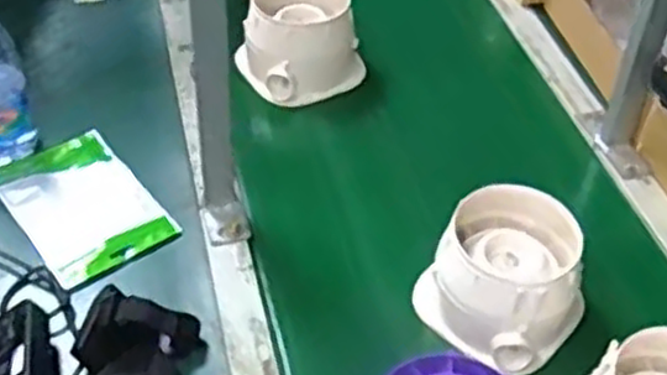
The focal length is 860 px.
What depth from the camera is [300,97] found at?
97.8cm

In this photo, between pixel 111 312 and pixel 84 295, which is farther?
pixel 84 295

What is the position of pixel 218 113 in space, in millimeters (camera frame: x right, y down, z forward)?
(-104, -68, 781)

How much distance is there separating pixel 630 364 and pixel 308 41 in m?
0.47

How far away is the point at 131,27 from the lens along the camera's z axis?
40.97 inches

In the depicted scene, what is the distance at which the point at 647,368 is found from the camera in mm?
700

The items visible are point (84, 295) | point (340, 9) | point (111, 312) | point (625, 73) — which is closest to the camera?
point (111, 312)

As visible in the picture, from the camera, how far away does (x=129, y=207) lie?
829 millimetres

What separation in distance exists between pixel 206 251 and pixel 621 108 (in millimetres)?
448

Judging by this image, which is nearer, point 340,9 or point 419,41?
point 340,9

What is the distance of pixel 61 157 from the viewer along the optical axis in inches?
34.42

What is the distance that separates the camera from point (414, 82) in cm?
105.6

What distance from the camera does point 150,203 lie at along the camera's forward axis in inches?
32.89

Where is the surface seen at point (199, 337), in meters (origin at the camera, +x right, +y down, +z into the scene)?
(-0.112, 0.125, 0.737)

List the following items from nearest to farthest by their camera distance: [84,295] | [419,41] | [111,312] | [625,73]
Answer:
[111,312], [84,295], [625,73], [419,41]

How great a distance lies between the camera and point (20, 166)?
0.86 metres

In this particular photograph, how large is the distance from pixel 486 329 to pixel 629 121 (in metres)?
0.29

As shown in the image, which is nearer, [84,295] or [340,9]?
[84,295]

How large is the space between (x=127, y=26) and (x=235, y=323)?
18.14 inches

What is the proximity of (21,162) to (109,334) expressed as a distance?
0.25 meters

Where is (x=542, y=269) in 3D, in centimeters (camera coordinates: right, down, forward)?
(18.2, 7.1, 74.1)

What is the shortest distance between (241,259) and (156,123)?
204 millimetres

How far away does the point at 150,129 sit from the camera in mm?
922
